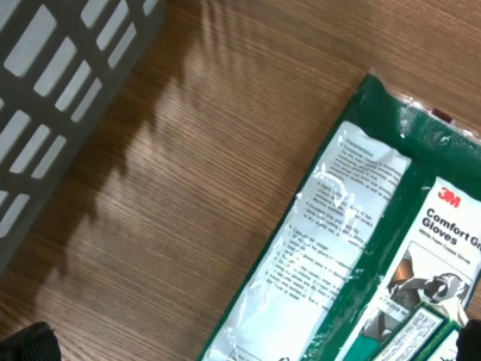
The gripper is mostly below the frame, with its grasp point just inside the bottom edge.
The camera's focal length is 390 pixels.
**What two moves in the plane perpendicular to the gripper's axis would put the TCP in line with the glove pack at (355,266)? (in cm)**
5.8cm to the right, 6.4cm down

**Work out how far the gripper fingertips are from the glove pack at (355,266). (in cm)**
about 15.2cm

